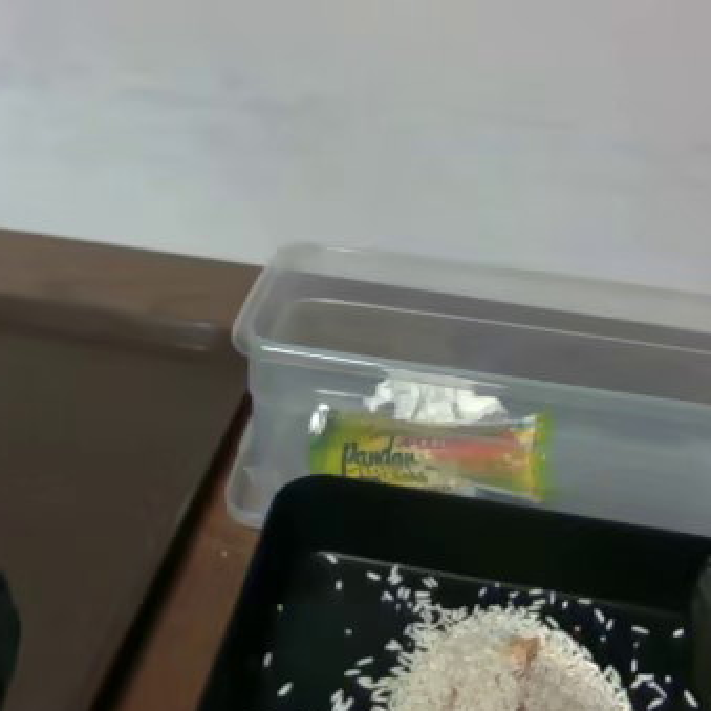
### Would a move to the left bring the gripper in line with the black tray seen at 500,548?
no

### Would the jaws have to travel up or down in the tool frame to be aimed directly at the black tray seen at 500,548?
down

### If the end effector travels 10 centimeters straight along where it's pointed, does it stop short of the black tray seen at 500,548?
yes

